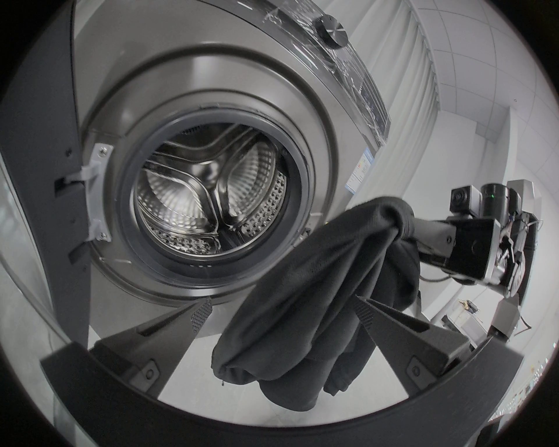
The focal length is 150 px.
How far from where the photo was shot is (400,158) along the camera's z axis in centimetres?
122.3

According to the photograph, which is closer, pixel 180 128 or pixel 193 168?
pixel 180 128

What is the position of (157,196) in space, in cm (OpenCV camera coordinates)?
(-38.8, -8.7, 40.2)

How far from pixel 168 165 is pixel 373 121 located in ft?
1.883

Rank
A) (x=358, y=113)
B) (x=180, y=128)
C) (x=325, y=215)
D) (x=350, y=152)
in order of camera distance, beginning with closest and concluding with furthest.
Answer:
(x=180, y=128)
(x=358, y=113)
(x=350, y=152)
(x=325, y=215)

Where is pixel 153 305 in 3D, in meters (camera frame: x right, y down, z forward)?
(-0.271, 0.178, 0.244)

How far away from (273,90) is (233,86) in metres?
0.057

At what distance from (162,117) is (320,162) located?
0.276 metres

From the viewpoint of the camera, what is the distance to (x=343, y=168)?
32.8 cm

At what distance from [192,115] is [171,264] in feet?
0.852

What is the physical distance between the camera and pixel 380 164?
1096mm

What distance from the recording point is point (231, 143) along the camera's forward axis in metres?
0.441

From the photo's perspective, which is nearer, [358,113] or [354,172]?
[358,113]

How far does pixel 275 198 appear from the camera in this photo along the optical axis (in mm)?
540

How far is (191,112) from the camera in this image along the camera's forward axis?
0.462 ft

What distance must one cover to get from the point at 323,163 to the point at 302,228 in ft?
0.544

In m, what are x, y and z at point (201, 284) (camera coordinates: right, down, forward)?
(-0.166, 0.132, 0.294)

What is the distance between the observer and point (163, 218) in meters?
0.430

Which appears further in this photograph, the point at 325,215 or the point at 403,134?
the point at 403,134

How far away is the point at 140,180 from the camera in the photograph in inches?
14.12

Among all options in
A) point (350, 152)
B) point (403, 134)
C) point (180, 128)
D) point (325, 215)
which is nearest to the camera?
point (180, 128)

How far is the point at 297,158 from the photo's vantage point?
0.253m

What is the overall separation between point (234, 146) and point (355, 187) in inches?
15.45
